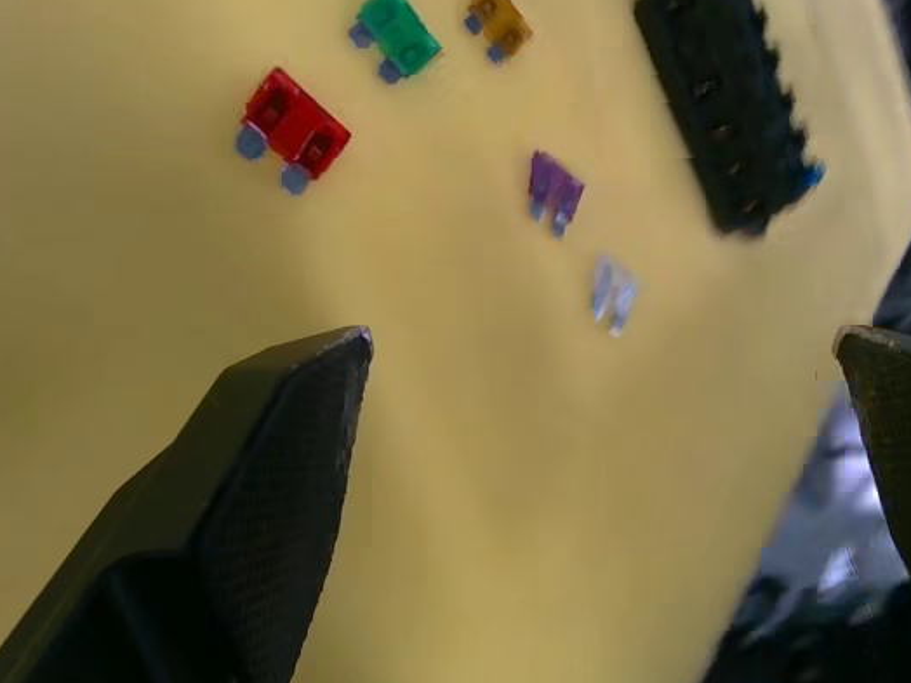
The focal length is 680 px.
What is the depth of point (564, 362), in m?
0.185
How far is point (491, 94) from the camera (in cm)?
18.5
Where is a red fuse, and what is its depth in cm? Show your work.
Location: (285, 122)
Edges: (248, 101), (326, 168)
Apparent span = sqrt((326 - 248)**2 + (168 - 101)**2) = 103 px
True span ~ 1.9 cm
Distance = focal length * true span / apparent span = 680 * 1.9 / 103 = 12.5 cm
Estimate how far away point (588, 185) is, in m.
0.211
